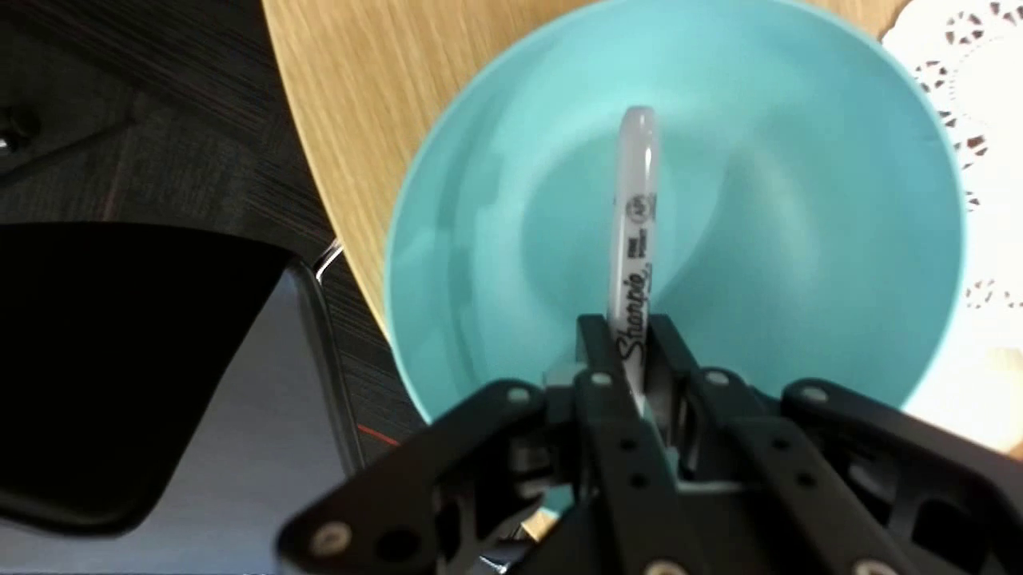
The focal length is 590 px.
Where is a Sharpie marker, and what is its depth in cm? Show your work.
Location: (636, 216)
Opposite edges: (612, 258), (651, 260)
Apparent span = sqrt((651 - 612)**2 + (260 - 258)**2) = 39 px
Real span ~ 1.0 cm
Distance from the camera = focal length * real span / apparent span = 590 * 1.0 / 39 = 15.1 cm
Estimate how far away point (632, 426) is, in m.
0.10
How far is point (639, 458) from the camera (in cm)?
9.4
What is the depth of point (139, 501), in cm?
25.2
